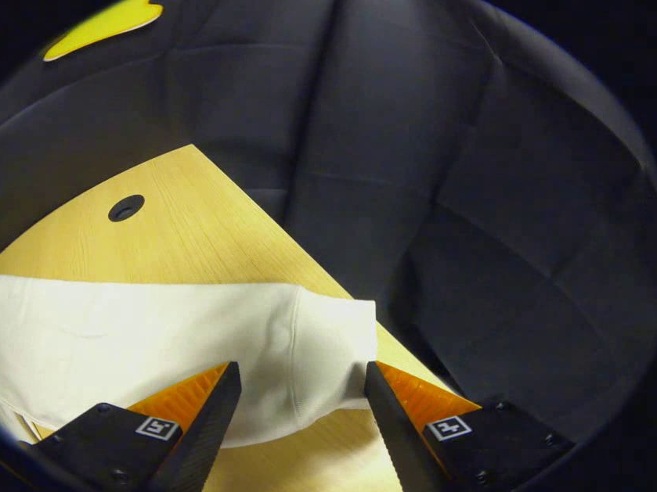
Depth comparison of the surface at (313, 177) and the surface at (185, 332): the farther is the surface at (313, 177).
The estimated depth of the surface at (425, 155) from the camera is sixteen inches.
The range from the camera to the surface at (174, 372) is five inches.
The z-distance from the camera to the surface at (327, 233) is twenty-two inches.
